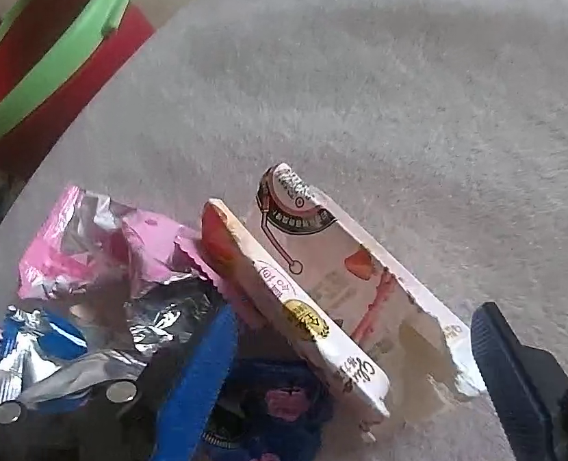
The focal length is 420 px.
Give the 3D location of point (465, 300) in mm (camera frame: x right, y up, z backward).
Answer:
(65, -27, -143)

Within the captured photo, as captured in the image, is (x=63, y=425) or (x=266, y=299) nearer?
(x=63, y=425)

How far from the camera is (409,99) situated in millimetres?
179

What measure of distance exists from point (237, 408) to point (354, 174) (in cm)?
10.7

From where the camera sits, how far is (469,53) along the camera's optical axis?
0.571 ft

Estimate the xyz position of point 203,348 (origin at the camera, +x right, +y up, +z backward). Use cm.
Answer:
(-1.9, -2.7, -9.4)

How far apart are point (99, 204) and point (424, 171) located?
162mm

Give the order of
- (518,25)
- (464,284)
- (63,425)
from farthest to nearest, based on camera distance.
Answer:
1. (518,25)
2. (464,284)
3. (63,425)

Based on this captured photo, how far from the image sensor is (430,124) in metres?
0.171

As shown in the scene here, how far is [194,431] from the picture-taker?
8.1 centimetres

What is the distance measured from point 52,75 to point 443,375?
0.301 meters

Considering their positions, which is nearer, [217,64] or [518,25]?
[518,25]

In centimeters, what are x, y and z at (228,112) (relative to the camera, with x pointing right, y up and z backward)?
(-3.1, 6.3, -22.2)

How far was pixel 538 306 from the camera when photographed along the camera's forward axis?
13.0 centimetres

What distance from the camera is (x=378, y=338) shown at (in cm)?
11.5

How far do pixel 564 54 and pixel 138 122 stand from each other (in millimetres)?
245

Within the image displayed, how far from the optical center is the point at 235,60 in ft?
0.772

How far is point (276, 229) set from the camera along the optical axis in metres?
0.145

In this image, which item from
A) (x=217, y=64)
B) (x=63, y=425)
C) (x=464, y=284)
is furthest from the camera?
(x=217, y=64)

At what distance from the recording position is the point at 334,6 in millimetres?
219

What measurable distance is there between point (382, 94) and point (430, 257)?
0.270 ft

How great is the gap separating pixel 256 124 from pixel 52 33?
1.220 feet

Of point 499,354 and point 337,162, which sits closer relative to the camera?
point 499,354
